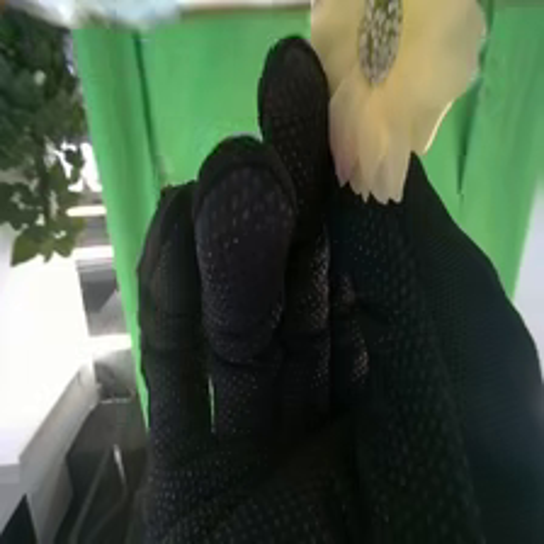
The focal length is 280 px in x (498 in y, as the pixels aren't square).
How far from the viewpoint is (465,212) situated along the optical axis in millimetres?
1198

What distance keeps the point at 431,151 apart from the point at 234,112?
84.1 cm

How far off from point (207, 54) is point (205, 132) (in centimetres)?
17.6

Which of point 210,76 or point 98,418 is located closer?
point 210,76

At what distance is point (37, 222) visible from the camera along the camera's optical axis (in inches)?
95.85

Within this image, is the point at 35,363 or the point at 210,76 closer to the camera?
the point at 210,76

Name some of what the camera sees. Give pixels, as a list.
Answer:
- pale yellow flower (384, 86)

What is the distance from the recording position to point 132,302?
1.300 metres

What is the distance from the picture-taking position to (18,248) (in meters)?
2.354

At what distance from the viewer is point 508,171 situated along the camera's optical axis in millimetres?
1156

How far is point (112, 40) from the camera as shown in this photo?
109.3 cm

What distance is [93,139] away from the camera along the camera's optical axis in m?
1.138

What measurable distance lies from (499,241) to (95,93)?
5.827 ft

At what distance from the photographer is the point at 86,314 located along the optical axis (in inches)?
136.78

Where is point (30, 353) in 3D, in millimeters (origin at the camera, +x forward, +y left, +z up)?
(2604, 2340, -448)

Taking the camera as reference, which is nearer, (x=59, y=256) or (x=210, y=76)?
(x=210, y=76)

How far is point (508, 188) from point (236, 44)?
1206mm

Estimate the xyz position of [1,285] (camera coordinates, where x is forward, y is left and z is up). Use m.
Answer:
(2.359, 2.366, -0.074)
